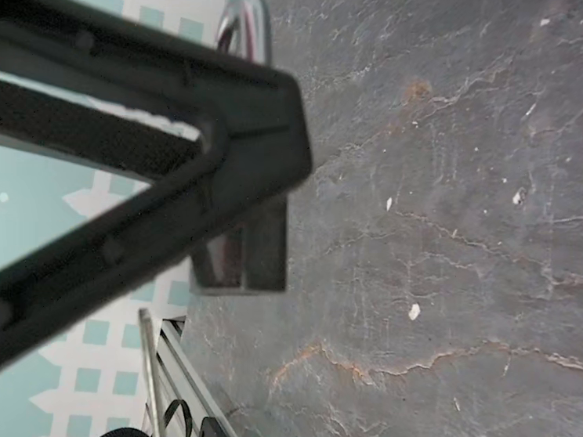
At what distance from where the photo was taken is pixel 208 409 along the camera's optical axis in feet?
1.599

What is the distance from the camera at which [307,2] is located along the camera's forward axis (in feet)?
1.443

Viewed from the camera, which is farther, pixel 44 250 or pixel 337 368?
pixel 337 368

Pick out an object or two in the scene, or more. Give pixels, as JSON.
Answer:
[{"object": "thin silver key", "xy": [159, 399]}]

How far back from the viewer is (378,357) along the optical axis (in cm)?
30.0

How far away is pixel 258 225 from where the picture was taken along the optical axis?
0.081 meters

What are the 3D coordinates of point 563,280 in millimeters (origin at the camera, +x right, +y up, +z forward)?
(96, -22, 222)

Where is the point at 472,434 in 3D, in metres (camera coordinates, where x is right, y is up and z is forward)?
(0.072, -0.086, 0.244)

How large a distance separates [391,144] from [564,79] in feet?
0.329

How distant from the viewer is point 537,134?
0.240 meters

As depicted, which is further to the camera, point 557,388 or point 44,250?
point 557,388

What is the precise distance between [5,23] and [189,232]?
3.4 cm

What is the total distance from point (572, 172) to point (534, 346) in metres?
0.063

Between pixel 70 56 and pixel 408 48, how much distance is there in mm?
280

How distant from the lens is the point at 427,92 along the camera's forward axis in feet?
0.989

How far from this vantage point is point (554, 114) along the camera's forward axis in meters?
0.236

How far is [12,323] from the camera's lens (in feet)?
0.181

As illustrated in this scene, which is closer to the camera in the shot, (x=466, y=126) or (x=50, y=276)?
(x=50, y=276)
